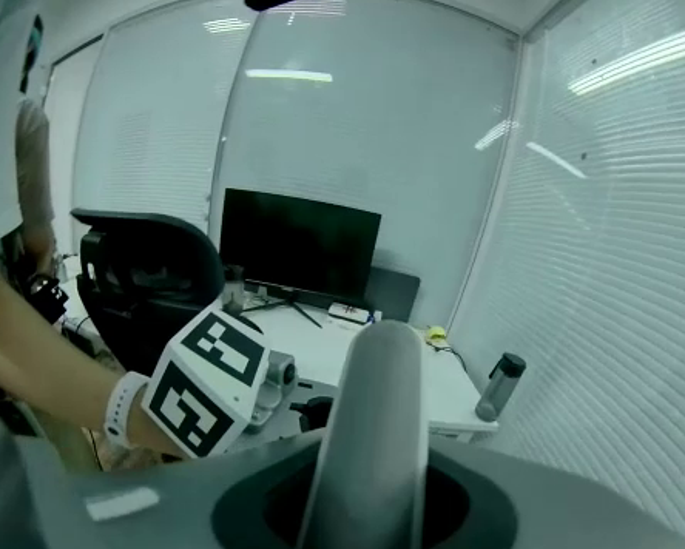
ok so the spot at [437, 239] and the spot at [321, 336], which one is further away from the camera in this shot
spot at [437, 239]
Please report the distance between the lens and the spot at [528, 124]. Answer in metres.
0.725
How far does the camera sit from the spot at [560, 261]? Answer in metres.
0.501
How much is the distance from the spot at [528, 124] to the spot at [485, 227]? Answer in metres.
0.494
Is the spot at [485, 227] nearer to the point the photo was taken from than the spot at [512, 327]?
no
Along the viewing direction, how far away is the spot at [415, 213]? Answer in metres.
0.967
